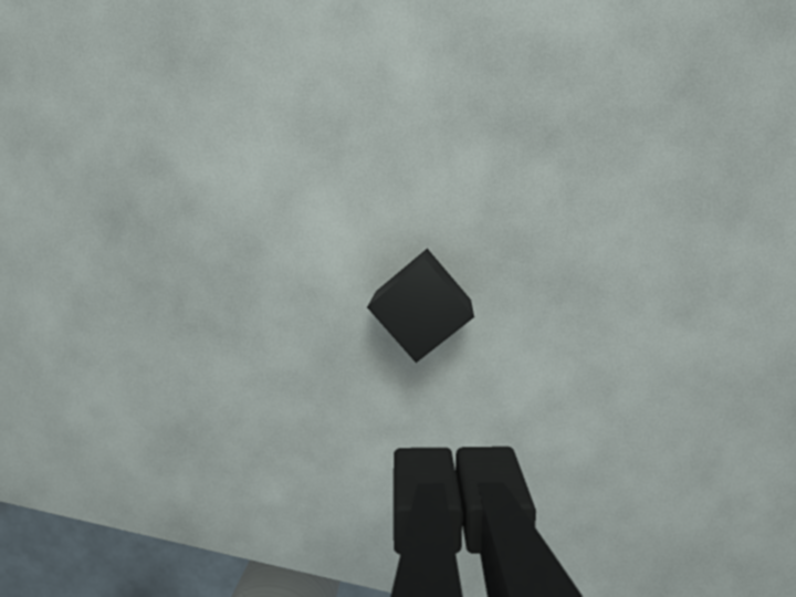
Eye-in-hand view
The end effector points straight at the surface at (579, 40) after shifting 6.3 cm to the right and 9.8 cm up.
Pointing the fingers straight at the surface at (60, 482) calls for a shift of 18.8 cm to the left and 11.3 cm down.
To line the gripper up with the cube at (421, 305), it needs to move 0.1 cm to the left.
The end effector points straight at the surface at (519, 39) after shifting 3.8 cm to the right and 9.9 cm up.
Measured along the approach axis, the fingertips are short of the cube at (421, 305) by 11.8 cm.
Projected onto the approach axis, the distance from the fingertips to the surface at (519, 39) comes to 15.1 cm.
